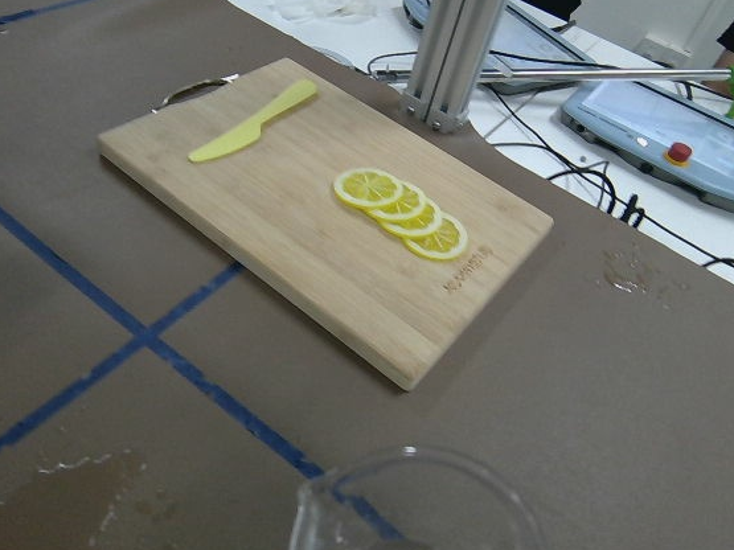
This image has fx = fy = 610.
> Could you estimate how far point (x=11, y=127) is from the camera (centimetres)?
Its depth is about 51.4 centimetres.
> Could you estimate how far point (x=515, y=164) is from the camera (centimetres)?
Its depth is about 62.7 centimetres.
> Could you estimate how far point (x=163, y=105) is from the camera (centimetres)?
Its depth is about 57.4 centimetres.
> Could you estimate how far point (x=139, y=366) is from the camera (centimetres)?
Its depth is about 39.0 centimetres.
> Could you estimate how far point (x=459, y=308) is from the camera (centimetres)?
Its depth is about 45.7 centimetres.
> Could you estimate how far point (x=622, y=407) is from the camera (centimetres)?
Its depth is about 45.0 centimetres.
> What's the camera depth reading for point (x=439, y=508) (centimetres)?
Approximately 36.7 centimetres.
